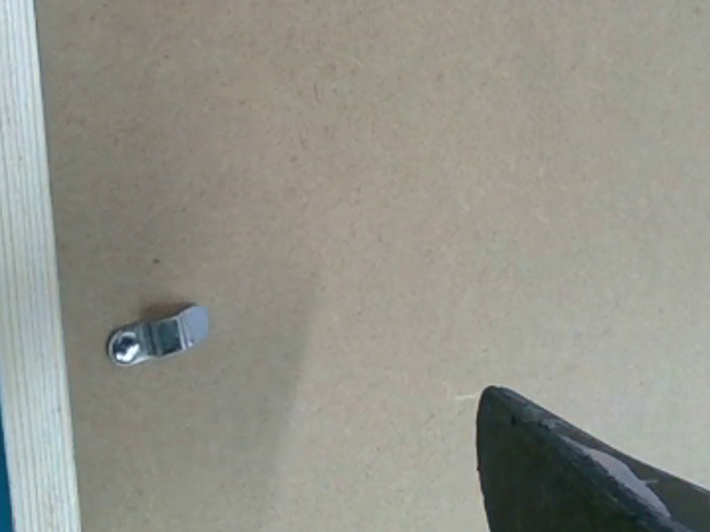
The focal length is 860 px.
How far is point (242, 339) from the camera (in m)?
0.184
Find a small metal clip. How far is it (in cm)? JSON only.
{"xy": [163, 337], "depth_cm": 17.2}
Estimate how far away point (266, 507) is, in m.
0.194
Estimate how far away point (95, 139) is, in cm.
15.9
